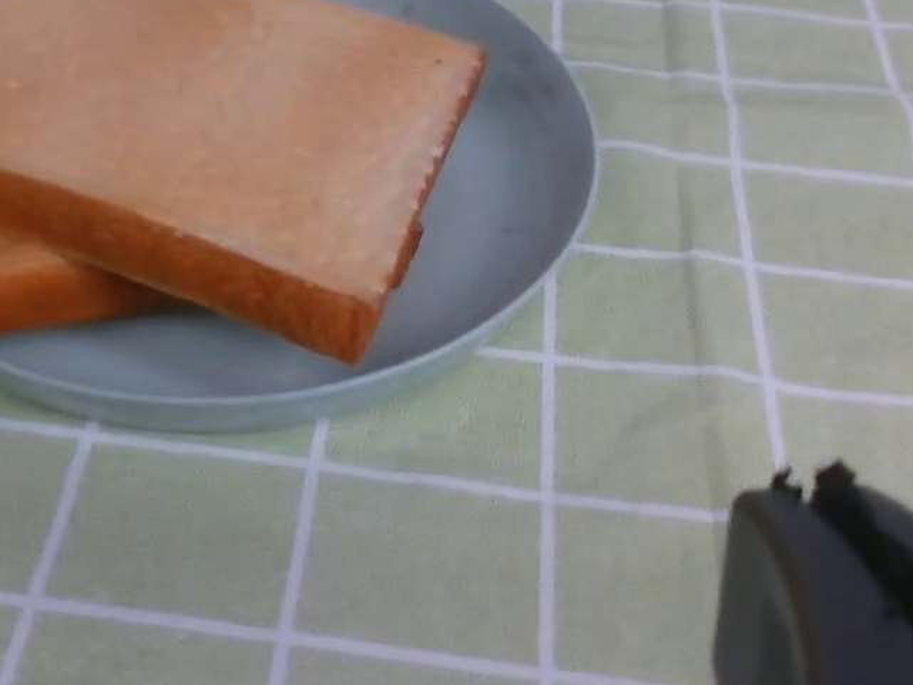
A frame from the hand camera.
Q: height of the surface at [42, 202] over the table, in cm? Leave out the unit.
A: 4.7
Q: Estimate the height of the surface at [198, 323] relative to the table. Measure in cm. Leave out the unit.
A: 0.0
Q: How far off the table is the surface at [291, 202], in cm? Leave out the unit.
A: 4.1
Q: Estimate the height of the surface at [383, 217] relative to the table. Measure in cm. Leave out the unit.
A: 3.8
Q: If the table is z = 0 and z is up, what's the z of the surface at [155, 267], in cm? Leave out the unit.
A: 3.9
